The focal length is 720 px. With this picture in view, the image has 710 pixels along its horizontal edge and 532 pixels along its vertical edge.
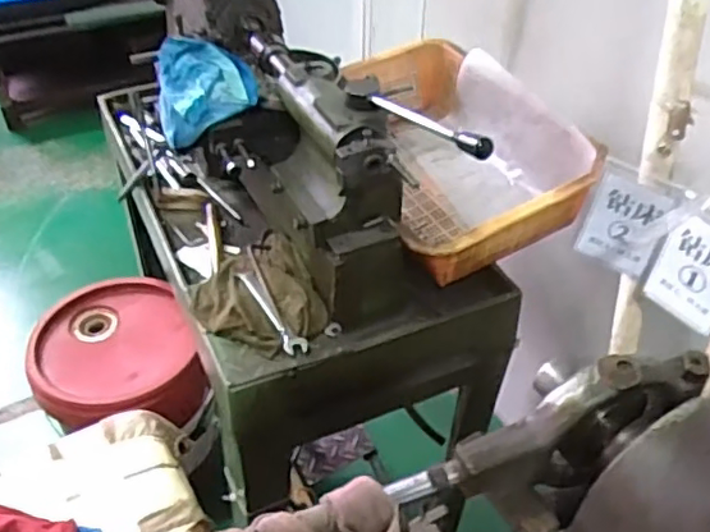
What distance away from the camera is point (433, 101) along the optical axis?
1.129 meters

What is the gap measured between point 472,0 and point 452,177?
2.102 ft

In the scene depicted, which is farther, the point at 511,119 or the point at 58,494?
the point at 511,119

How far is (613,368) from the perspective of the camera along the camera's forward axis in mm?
440

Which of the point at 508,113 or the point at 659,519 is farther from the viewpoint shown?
the point at 508,113

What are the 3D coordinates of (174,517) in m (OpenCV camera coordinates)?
(-0.165, 0.230, 0.659)

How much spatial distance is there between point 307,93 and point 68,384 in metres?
0.724

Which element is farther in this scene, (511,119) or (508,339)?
(511,119)

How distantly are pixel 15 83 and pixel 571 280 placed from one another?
1.984 m

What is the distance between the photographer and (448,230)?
961 mm

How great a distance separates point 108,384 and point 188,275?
1.359 ft

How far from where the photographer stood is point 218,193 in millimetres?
1045

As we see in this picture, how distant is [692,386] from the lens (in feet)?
1.537

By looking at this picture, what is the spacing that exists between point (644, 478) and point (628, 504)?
0.062 feet

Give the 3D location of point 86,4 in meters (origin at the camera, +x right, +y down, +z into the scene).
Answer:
(-0.879, -0.856, 2.353)

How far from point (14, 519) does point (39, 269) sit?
146.2 centimetres

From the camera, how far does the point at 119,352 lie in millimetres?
1280

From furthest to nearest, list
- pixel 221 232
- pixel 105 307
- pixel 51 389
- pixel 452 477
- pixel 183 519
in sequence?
pixel 105 307 → pixel 51 389 → pixel 221 232 → pixel 183 519 → pixel 452 477

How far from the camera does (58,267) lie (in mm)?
1960

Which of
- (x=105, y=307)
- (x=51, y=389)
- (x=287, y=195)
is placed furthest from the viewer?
(x=105, y=307)

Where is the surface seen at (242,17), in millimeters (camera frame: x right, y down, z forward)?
(-145, -321, 929)

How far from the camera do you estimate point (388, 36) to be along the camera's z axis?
1564 mm

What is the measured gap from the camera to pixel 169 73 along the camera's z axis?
0.825 m
